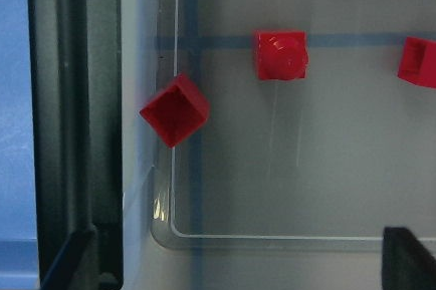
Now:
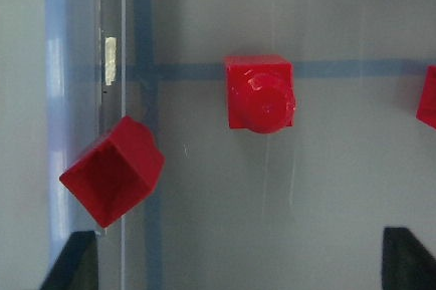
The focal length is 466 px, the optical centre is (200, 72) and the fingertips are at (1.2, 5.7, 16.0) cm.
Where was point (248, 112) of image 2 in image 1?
[273, 65]
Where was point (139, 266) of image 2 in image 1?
[184, 192]
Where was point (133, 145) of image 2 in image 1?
[189, 90]
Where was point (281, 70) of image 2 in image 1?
[298, 36]
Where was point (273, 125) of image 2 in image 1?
[293, 74]
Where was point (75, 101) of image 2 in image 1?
[144, 63]
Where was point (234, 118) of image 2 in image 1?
[263, 72]
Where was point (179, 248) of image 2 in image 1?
[215, 179]
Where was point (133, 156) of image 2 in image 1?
[191, 97]
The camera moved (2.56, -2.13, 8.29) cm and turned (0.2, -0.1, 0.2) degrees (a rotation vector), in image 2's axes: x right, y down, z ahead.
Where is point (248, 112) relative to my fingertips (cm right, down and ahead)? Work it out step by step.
In image 1: (273, 65)
Lens distortion: small
With the camera's turn undone = (273, 65) rotated by (-0.2, 0.1, -0.2) degrees = (274, 66)
Shift in y = 66 − 112 = -46 px
Pixels from centre = 66 − 72 = -6 px
Depth = (focal length × move down − pixels from centre × move ahead) ÷ shift = (466 × (-2.13) − (-6) × 8.29) ÷ (-46) = (-992.58 − (-49.74)) ÷ (-46) = -942.84 ÷ (-46) = 20.5 cm
Right of the camera = (x − centre x) × depth ÷ focal length = (248 − 200) × 20.5 ÷ 466 = 2.1 cm
Down from the camera = (y − centre y) × depth ÷ focal length = (112 − 72) × 20.5 ÷ 466 = 1.8 cm
From the fingertips = (right, down, depth) − fingertips = (2.1, 1.8, 20.5) − (1.2, 5.7, 16.0) = (0.9, -3.9, 4.5) cm
Would the fingertips close on that exact spot? no
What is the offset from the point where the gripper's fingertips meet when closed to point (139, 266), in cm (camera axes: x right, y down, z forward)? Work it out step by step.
In image 1: (184, 192)
Lens distortion: small
With the camera's turn undone = (184, 192) rotated by (-0.2, 0.1, -0.2) degrees = (185, 194)
Shift in y = 194 − 266 = -72 px
Pixels from centre = 194 − 72 = 122 px
Depth = (focal length × move down − pixels from centre × move ahead) ÷ shift = (466 × (-2.13) − 122 × 8.29) ÷ (-72) = (-992.58 − 1011.38) ÷ (-72) = -2003.96 ÷ (-72) = 27.8 cm
Right of the camera = (x − centre x) × depth ÷ focal length = (139 − 200) × 27.8 ÷ 466 = -3.6 cm
Down from the camera = (y − centre y) × depth ÷ focal length = (266 − 72) × 27.8 ÷ 466 = 11.6 cm
From the fingertips = (right, down, depth) − fingertips = (-3.6, 11.6, 27.8) − (1.2, 5.7, 16.0) = (-4.8, 5.9, 11.8) cm
Would the fingertips close on that exact spot? no
